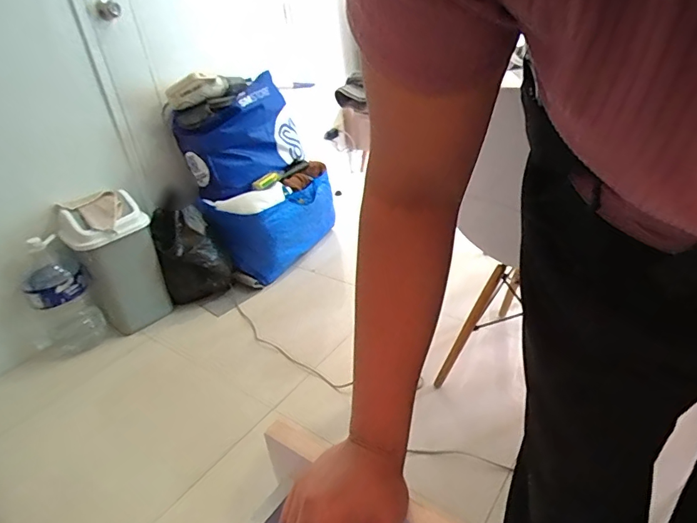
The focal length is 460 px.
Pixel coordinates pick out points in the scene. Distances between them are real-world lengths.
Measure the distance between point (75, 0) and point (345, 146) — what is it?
1403 mm

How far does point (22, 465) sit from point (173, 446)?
13.54 inches

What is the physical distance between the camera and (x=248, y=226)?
156.5 cm

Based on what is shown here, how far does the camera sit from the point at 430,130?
32.4cm

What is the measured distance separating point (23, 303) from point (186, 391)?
59.4 cm

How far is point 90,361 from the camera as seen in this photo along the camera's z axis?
1.43 meters

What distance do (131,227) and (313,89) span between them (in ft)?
3.49

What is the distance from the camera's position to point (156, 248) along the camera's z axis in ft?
4.92

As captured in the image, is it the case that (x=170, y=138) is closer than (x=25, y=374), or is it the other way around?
(x=25, y=374)

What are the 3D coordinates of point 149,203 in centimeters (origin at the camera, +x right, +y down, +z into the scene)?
(-75.7, -22.3, 175.9)

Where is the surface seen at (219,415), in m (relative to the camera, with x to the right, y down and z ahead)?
(-0.340, 0.406, 1.215)

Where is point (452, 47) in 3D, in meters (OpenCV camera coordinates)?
(0.055, -0.114, 0.245)

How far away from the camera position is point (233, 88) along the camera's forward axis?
5.212 ft

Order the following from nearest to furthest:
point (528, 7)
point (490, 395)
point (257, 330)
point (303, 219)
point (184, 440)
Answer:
point (528, 7) < point (184, 440) < point (490, 395) < point (257, 330) < point (303, 219)

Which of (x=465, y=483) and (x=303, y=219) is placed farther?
(x=303, y=219)

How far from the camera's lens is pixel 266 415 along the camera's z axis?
3.911 ft

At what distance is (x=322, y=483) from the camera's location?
37.4 centimetres

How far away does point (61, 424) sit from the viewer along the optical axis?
1226 millimetres

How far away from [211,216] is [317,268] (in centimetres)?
48.4

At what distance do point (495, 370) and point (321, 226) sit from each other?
2.824ft

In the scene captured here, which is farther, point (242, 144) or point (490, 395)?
point (242, 144)

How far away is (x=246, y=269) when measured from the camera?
1.62 m

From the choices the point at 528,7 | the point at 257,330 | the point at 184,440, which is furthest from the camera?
the point at 257,330
